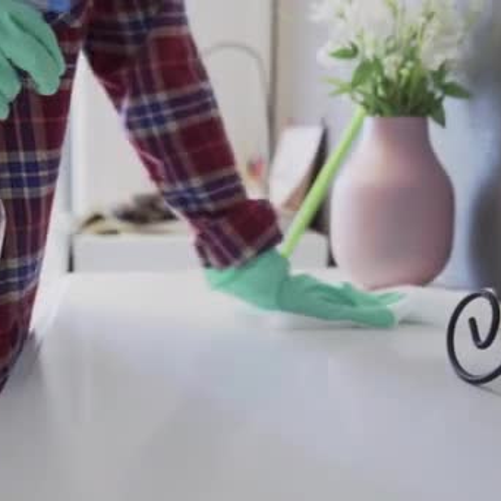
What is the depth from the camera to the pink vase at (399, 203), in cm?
101.5
